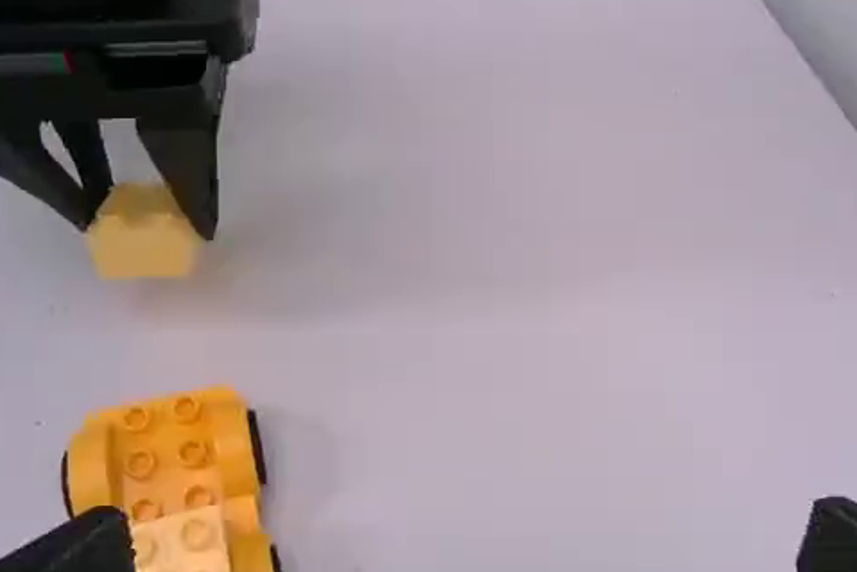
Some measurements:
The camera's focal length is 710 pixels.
- TCP approach distance the paler yellow block located at 138,235: 164 mm.
- TCP lateral offset to the paler yellow block located at 138,235: 119 mm left.
